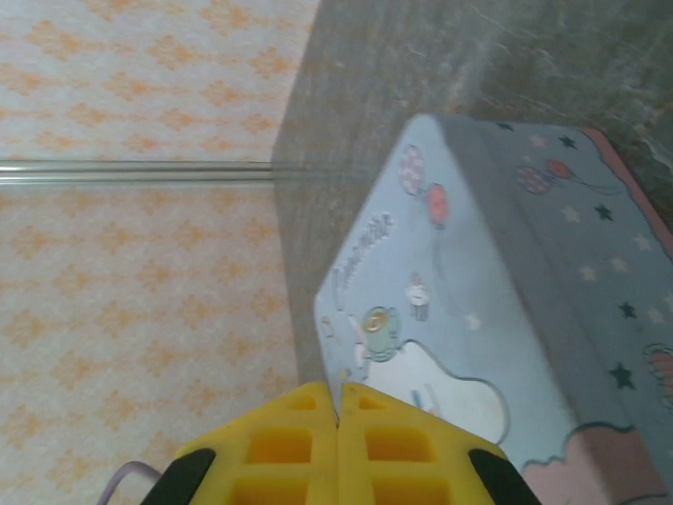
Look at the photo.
1. Check: pixel column 383, row 45 nearer than 20cm to camera?
No.
2. How much distance separates the camera from pixel column 58, row 250 in cm?
67.7cm.
3. Who's farther from the camera here, pixel column 268, row 167 or pixel column 52, row 369?
Pixel column 268, row 167.
4. If I drew a straight line from pixel column 635, row 228 to pixel column 573, row 94, how long would it be in cm?
6.7cm.
5. Would you say pixel column 635, row 228 lies more than 20cm from where the camera is?
No.
6. From this vantage point, how far off is pixel column 21, row 189 in cm?
68.7cm.
